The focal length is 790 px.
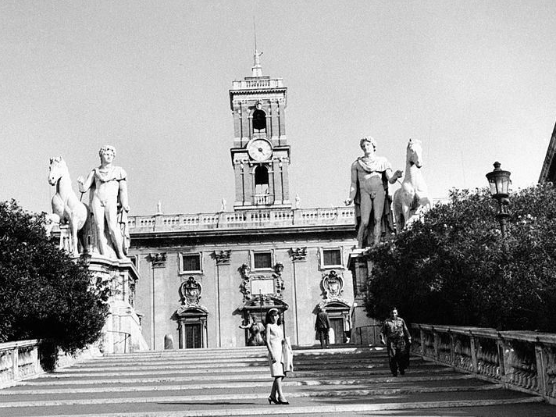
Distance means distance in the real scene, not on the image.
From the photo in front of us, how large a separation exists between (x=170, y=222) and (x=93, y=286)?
110 feet

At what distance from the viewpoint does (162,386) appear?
1520 cm

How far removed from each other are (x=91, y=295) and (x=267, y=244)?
3650 centimetres

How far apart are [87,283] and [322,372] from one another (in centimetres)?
745

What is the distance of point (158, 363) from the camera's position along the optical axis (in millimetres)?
20340

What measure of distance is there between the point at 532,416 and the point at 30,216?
1476 centimetres

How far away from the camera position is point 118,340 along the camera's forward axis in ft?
86.5

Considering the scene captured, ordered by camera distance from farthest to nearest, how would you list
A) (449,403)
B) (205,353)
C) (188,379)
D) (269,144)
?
(269,144) > (205,353) > (188,379) > (449,403)

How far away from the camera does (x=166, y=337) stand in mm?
40690

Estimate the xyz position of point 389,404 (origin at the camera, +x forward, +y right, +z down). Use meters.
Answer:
(11.08, 1.55, 2.75)

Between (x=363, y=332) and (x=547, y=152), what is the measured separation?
1773 centimetres

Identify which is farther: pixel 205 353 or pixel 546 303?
pixel 205 353

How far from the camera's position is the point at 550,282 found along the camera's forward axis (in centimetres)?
1473

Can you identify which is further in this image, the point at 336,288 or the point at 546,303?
the point at 336,288

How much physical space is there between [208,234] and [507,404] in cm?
4548

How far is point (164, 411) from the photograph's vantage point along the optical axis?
11084mm

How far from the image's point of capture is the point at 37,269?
65.1ft

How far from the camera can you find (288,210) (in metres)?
57.0

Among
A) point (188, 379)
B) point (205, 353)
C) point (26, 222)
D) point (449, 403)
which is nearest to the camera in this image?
point (449, 403)

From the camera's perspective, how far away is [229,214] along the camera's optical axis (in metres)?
57.1

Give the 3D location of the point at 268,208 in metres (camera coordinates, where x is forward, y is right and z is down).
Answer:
(58.45, -0.73, 0.03)

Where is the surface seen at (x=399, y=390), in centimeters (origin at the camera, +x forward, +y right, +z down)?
(1297, 198, 297)

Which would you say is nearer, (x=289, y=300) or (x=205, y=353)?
(x=205, y=353)
